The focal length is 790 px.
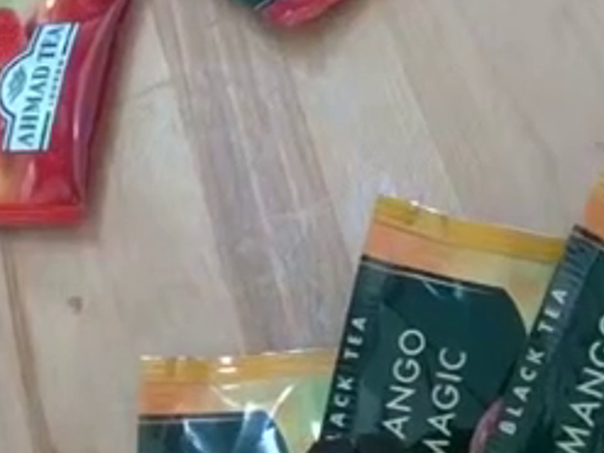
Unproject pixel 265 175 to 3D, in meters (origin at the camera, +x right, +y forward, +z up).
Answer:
(-0.008, 0.163, 0.010)

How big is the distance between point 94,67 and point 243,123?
0.125ft

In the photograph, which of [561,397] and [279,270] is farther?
[279,270]

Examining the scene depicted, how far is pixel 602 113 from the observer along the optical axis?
15.0 centimetres

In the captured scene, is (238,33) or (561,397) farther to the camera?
(238,33)

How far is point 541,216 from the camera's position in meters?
0.146

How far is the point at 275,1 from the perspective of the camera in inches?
6.77

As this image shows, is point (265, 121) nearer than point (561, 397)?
No

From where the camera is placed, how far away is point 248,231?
0.160 meters

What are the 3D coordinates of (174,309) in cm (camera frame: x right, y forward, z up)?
(-2.6, 15.8, -1.7)

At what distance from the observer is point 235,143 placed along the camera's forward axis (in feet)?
0.550

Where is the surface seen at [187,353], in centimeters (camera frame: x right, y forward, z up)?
(-2.3, 15.4, -2.5)

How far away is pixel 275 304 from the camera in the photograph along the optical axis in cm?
15.2

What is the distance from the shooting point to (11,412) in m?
0.162

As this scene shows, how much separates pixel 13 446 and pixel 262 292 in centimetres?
6.2

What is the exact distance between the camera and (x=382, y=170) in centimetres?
15.7

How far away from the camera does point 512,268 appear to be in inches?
5.39

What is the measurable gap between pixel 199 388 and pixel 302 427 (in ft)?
0.071

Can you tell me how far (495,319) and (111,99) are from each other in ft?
0.323

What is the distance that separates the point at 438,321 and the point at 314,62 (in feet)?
0.209

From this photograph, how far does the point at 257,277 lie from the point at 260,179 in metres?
0.021
